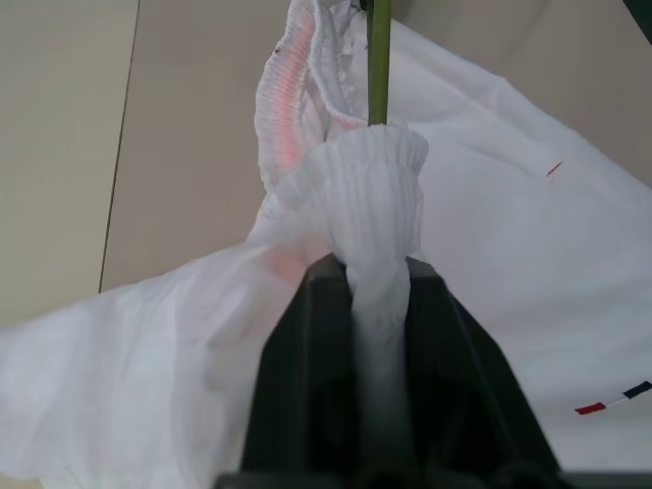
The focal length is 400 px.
Q1. If I'm looking through this camera, how far away is the spot at (520,127), in centimetres? Roughly is fine. Tell me briefly.
A1. I'd estimate 23 centimeters.

Q2. What distance is the spot at (410,329) from the camera at, in centimetres? Roughly is fine. Tell me briefly.
A2. Approximately 6 centimeters.

Q3. What's the as-the-crow-flies distance from the spot at (93,189) to the spot at (357,328), in centimetres? Roughly is fine. Tell me briefly.
A3. My estimate is 31 centimeters.

Q4. Depth of the spot at (101,125) from the viewer, in centimetres? Roughly is fine. Tell me briefly.
A4. About 33 centimeters.

Q5. Identify the one closer to the camera: the spot at (111,230) or the spot at (357,328). Tell me briefly.
A5. That would be the spot at (357,328).

Q6. From where this photo was taken, how far away is the spot at (93,189), in centimetres? Roughly is fine. Tell me briefly.
A6. 31 centimeters, roughly.

